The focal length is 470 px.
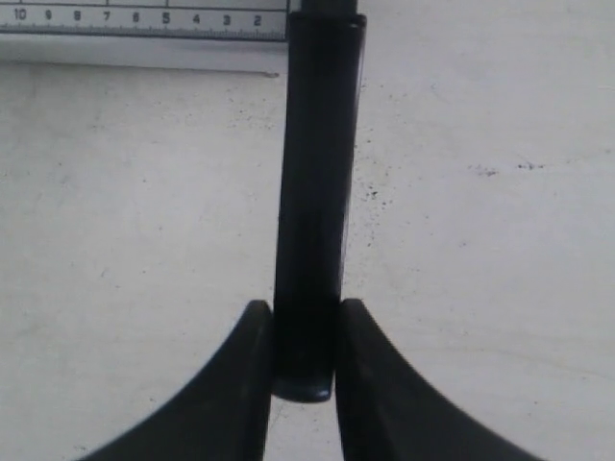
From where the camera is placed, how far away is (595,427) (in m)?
0.183

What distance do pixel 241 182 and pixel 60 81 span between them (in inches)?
3.47

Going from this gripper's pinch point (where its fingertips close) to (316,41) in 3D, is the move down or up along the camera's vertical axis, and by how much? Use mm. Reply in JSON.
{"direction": "up", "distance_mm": 68}

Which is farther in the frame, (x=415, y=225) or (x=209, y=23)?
(x=415, y=225)

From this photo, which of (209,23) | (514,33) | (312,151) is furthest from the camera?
(514,33)

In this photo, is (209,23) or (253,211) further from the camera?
(253,211)

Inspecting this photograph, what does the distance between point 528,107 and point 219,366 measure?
0.507 feet

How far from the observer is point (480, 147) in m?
0.184

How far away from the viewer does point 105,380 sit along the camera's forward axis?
202 mm

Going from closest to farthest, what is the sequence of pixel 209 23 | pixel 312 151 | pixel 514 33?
pixel 312 151, pixel 209 23, pixel 514 33

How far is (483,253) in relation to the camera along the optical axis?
0.608ft

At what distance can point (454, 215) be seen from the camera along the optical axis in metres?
0.186

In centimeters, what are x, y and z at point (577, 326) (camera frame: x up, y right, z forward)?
(-4.4, 10.3, 18.3)

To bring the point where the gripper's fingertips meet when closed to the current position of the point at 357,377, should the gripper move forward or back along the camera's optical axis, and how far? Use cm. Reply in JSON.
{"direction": "back", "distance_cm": 3.7}

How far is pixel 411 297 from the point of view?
0.188m

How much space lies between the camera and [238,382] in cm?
8.0

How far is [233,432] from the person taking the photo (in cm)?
6.5

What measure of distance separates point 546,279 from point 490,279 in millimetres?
20

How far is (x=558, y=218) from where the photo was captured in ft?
0.598

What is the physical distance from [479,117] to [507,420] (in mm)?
118

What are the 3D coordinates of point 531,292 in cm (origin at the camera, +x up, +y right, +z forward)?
(-3.1, 8.7, 18.4)

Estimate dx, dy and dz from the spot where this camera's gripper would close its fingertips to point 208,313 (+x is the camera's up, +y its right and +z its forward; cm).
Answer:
(-1.1, -4.0, 7.7)

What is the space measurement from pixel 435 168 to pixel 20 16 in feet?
0.516

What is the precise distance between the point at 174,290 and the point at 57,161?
2.90 inches

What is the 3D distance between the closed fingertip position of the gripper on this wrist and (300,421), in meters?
0.092

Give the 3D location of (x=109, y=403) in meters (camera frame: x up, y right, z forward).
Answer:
(-0.082, -0.083, 0.202)

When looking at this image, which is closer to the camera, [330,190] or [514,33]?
[330,190]
